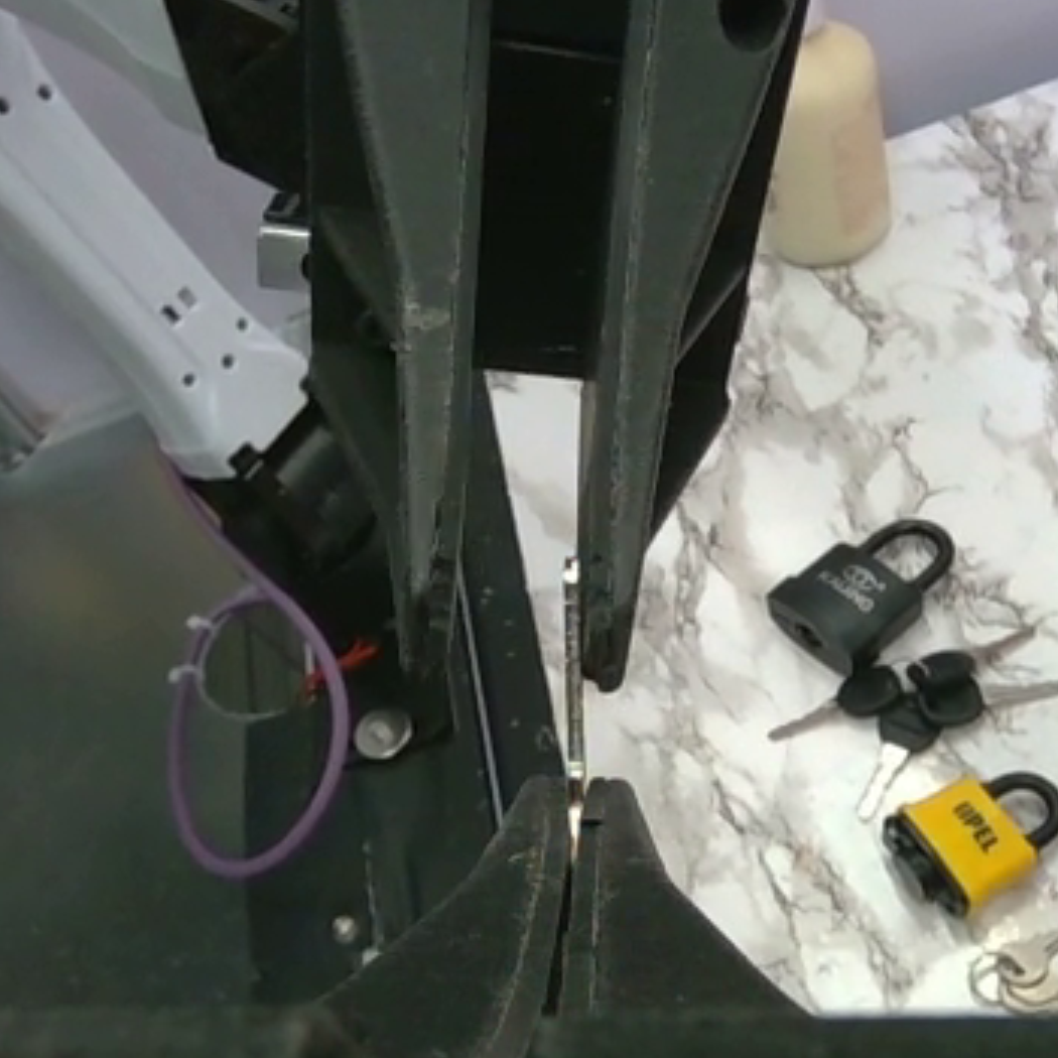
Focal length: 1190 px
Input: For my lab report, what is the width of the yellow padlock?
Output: 4.4 cm
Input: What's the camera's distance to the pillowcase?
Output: not visible
